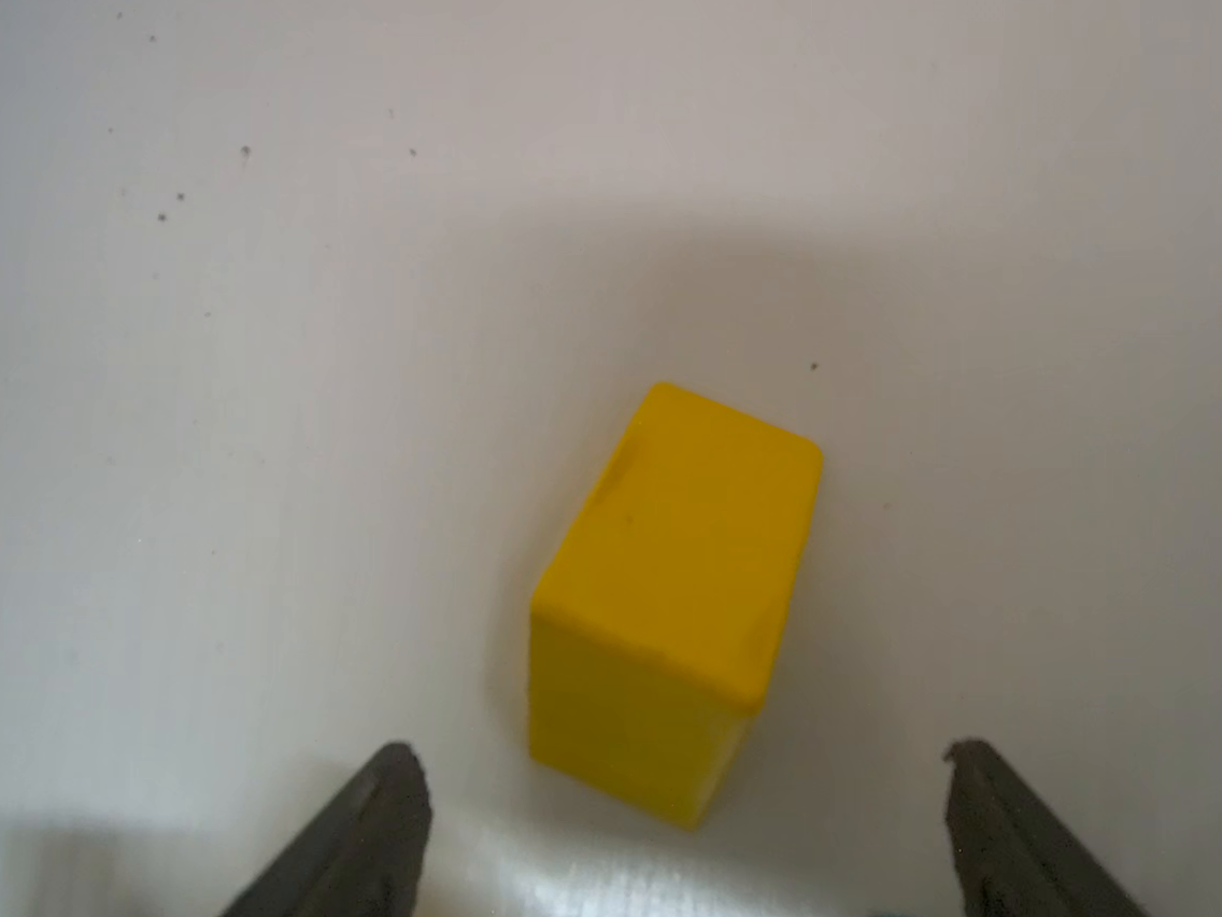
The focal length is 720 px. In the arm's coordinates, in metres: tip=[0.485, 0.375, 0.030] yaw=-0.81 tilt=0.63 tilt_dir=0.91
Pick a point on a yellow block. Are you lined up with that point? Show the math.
Yellow block: pixel (672, 594)
Spot straight below the gripper: (683, 776)
Error right in the image ≈ 0.001 m
Error up in the image ≈ 0.025 m
Image right, in the arm's axes = (cos(yaw), sin(yaw)) = (cos(-0.81), sin(-0.81)) = (0.689, -0.724)
Image up, in the arm's axes = (-sin(yaw), cos(yaw)) = (0.724, 0.689)
Move = error right × image right + error up × image up = 0.001 × (0.689, -0.724) + 0.025 × (0.724, 0.689) = (0.019, 0.017) m
Target = tip + move = (0.485, 0.375) + (0.019, 0.017) = (0.504, 0.392) m
Distance to move = √(0.019² + 0.017²) = 0.025 m
Lined up (within 0.02 m)? 0.025 ≥ 0.02, so no
